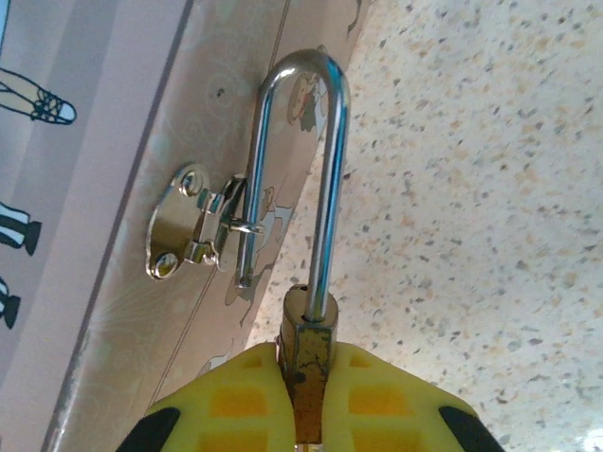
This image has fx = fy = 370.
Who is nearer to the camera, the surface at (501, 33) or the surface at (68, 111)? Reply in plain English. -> The surface at (68, 111) is in front.
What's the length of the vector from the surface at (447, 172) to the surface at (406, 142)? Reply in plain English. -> About 18 mm.
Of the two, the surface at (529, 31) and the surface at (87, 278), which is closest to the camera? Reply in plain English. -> Pretty sure it's the surface at (87, 278).
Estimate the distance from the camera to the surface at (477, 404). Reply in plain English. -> Looks like 122 mm.
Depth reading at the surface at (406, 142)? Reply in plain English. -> It's roughly 131 mm from the lens.
